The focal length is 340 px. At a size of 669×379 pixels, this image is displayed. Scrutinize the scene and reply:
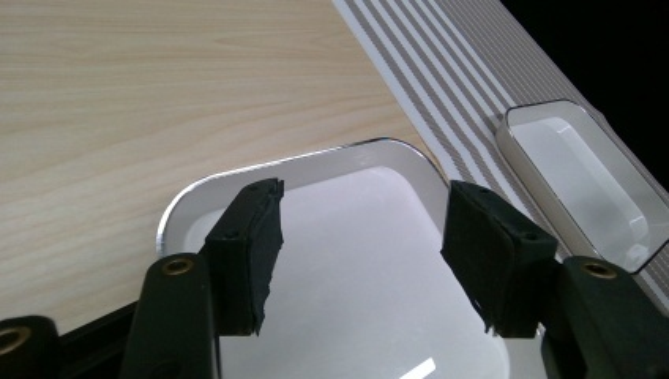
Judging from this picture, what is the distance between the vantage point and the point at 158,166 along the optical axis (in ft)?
0.540

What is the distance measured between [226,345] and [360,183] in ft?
0.357

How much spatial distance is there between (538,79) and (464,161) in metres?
0.218

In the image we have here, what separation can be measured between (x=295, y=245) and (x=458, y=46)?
291mm

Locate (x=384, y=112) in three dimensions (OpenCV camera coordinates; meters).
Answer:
(0.036, -0.056, 0.250)

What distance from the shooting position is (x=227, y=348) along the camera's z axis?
0.135 metres

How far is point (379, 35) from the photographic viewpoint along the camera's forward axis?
30.0 centimetres

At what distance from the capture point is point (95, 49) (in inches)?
7.18

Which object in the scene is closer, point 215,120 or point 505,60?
point 215,120

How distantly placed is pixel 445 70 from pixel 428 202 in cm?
16.7

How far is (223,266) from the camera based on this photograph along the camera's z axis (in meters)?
0.070

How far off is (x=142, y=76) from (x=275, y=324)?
0.149 metres

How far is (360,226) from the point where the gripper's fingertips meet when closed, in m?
0.076

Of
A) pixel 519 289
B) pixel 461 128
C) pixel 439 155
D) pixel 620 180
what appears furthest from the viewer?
pixel 620 180

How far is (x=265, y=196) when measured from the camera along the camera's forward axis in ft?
0.283

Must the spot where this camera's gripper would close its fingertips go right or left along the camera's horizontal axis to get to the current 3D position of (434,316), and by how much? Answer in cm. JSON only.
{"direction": "right", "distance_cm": 4.3}

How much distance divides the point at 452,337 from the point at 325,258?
78 mm

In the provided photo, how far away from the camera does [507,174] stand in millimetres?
272

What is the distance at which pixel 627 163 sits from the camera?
32.9 centimetres

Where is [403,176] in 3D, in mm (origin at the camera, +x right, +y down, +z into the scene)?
(42, -8, 212)

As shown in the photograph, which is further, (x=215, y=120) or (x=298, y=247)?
(x=215, y=120)

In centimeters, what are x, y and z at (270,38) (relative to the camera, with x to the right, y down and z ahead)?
(-4.6, -10.7, 24.3)

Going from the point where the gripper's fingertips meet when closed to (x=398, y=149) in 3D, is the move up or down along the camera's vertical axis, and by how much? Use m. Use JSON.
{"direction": "up", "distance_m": 0.031}

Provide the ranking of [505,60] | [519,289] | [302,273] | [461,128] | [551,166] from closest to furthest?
1. [519,289]
2. [302,273]
3. [461,128]
4. [551,166]
5. [505,60]

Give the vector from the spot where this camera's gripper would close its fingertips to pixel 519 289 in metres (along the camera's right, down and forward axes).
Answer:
(0.027, 0.012, -0.046)

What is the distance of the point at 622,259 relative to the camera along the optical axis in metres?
0.277

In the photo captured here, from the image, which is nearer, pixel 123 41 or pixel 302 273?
pixel 302 273
